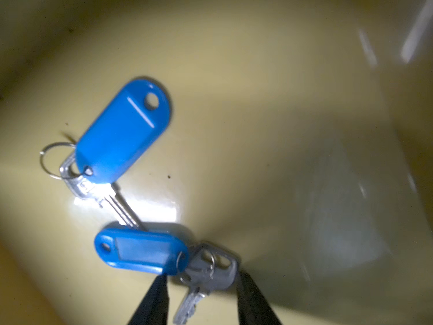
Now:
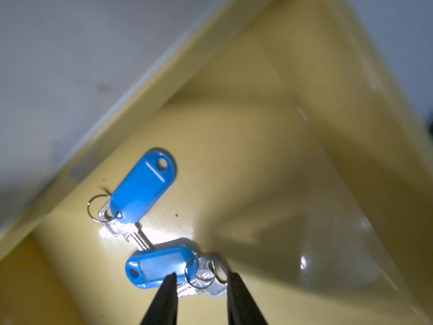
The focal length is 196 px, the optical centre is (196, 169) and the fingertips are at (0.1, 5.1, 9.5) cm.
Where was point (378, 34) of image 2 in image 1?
out of view
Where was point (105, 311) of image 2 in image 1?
[73, 291]
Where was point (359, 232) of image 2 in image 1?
[394, 203]
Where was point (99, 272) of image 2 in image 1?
[63, 246]
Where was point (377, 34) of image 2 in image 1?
out of view
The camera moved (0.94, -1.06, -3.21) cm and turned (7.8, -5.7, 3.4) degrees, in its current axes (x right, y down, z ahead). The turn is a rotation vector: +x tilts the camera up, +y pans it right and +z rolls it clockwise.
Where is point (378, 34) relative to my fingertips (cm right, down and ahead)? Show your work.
Same point in image 1: out of view, so can't triangulate
Estimated depth ≈ 8.6 cm
Right of the camera ≈ 8.1 cm
Down from the camera ≈ -5.6 cm
Offset = (right, down, depth) - fingertips = (8.1, -5.6, 8.6) - (0.1, 5.1, 9.5) = (8.0, -10.7, -0.9) cm
Between the fingers? no
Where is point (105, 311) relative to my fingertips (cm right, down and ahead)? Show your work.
Same point in image 1: (73, 291)
Lens distortion: small, but non-square pixels can throw off triangulation
Estimated depth ≈ 14.5 cm
Right of the camera ≈ -6.8 cm
Down from the camera ≈ 9.8 cm
Offset = (right, down, depth) - fingertips = (-6.8, 9.8, 14.5) - (0.1, 5.1, 9.5) = (-6.9, 4.7, 5.0) cm
Between the fingers? no
